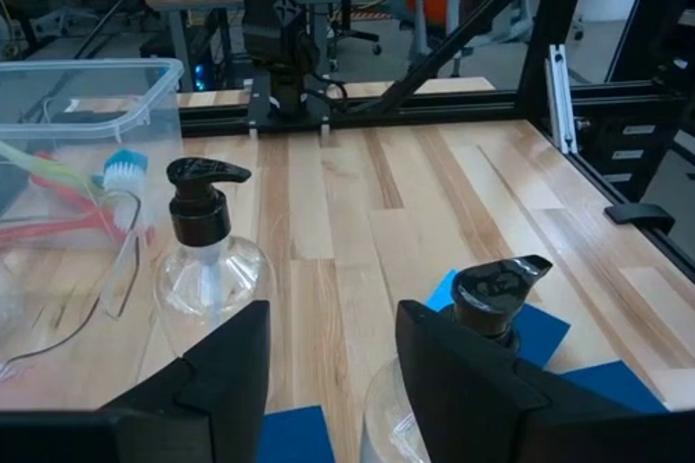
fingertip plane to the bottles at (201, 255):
141 millimetres
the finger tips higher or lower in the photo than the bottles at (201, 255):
lower
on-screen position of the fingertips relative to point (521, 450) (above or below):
above
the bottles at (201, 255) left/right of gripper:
left
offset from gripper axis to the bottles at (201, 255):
left 64 millimetres; down 37 millimetres
